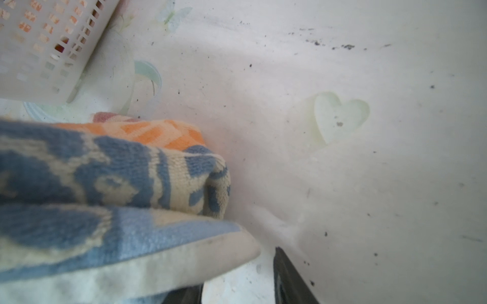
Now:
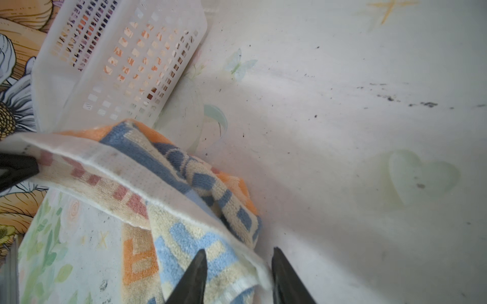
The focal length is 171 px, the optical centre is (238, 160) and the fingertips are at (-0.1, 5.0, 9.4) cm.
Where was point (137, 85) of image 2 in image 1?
[41, 32]
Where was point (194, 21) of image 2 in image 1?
out of view
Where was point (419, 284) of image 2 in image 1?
[336, 213]
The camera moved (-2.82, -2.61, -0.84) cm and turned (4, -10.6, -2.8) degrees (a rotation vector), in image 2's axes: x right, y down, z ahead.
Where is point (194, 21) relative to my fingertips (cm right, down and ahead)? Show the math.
In image 1: out of view, so can't triangulate
Depth by eye ≈ 22.9 cm
Right of the camera ≈ -5.9 cm
Down from the camera ≈ -17.6 cm
Offset = (right, down, depth) - fingertips = (-5.9, -17.6, 22.9) - (-0.1, 5.0, 9.4) = (-5.8, -22.6, 13.5) cm
Between the fingers? no
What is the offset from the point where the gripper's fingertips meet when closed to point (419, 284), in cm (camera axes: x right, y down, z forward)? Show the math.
In image 1: (336, 213)
Lens distortion: small, but non-square pixels can throw off triangulation
Depth by eye ≈ 9.8 cm
Right of the camera ≈ 10.4 cm
Down from the camera ≈ 6.7 cm
Offset = (right, down, depth) - fingertips = (10.4, 6.7, 9.8) - (-0.1, 5.0, 9.4) = (10.5, 1.7, 0.4) cm
Between the fingers? no
